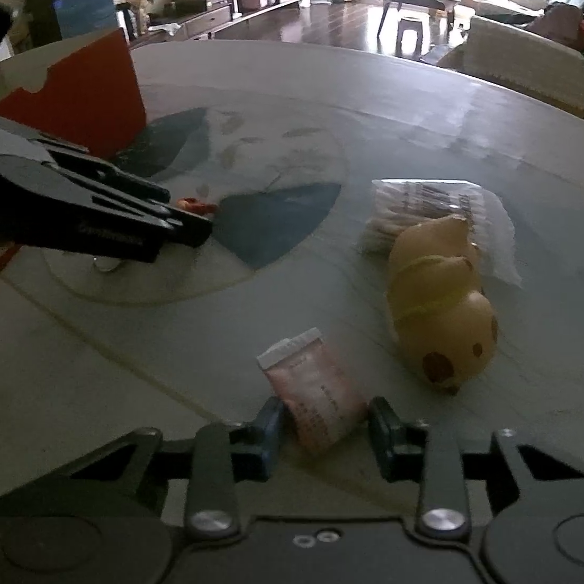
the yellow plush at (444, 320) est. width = 4 centimetres
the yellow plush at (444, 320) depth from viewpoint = 15 centimetres
